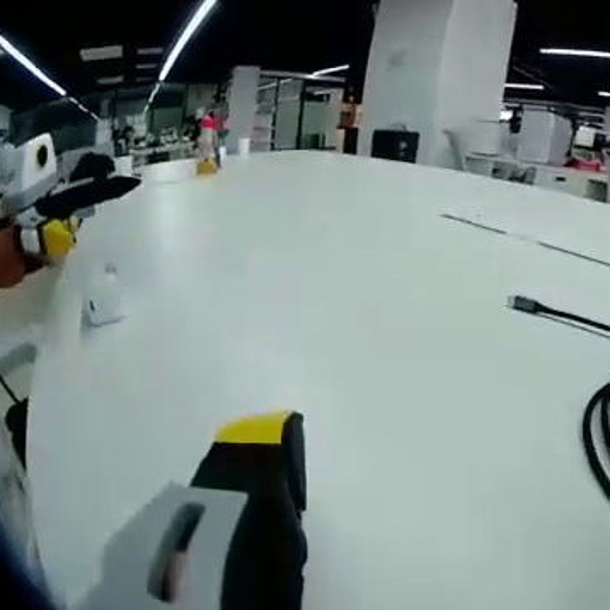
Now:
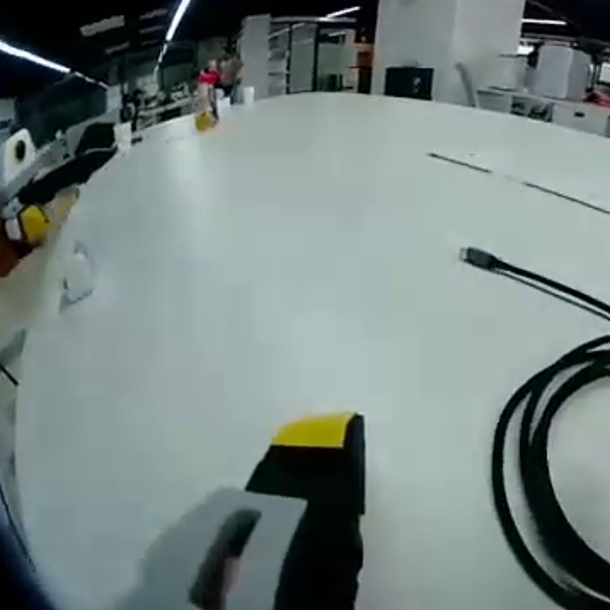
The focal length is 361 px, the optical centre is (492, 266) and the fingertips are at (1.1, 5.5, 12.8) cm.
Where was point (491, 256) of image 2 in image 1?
[536, 302]
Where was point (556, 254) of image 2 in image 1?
[578, 299]
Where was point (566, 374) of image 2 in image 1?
out of view
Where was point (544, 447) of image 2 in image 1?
out of view
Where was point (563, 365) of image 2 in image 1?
out of view
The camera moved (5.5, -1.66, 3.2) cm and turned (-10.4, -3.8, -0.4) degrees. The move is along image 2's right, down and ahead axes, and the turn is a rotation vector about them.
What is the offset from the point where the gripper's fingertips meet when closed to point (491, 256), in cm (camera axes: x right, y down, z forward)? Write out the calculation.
Match in image 1: (536, 302)
Lens distortion: small
With the camera's turn undone = (536, 302) rotated by (10.4, 3.8, 0.4) degrees = (560, 237)
Parallax in x = 560 − 491 = 69 px
Pixels from centre = 560 − 492 = 68 px
Depth = (focal length × move right − pixels from centre × move ahead) ÷ parallax = (361 × 5.5 − 68 × 3.2) ÷ 69 = (1985.5 − 217.6) ÷ 69 = 1767.9 ÷ 69 = 25.6 cm
Right of the camera = (x − centre x) × depth ÷ focal length = (491 − 492) × 25.6 ÷ 361 = -0.1 cm
Down from the camera = (y − centre y) × depth ÷ focal length = (256 − 266) × 25.6 ÷ 361 = -0.7 cm
From the fingertips = (right, down, depth) − fingertips = (-0.1, -0.7, 25.6) − (1.1, 5.5, 12.8) = (-1.2, -6.2, 12.8) cm
Between the fingers? no
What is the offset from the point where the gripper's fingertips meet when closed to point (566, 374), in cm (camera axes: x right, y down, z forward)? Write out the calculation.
Match in image 1: out of view, so can't triangulate
Depth ≈ 18.0 cm
Right of the camera ≈ 3.9 cm
Down from the camera ≈ 5.7 cm
From the fingertips = (right, down, depth) − fingertips = (3.9, 5.7, 18.0) − (1.1, 5.5, 12.8) = (2.8, 0.2, 5.2) cm
Between the fingers? no
